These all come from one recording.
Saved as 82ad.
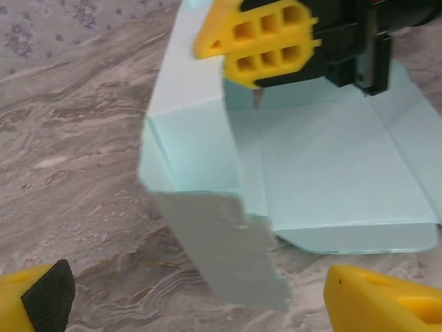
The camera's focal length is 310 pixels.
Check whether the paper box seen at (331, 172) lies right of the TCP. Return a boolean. true
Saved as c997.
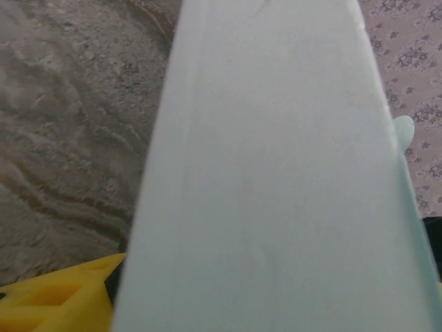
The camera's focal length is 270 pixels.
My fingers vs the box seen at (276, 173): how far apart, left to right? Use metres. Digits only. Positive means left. -0.011
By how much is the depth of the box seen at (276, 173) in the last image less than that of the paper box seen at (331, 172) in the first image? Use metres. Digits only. 0.170
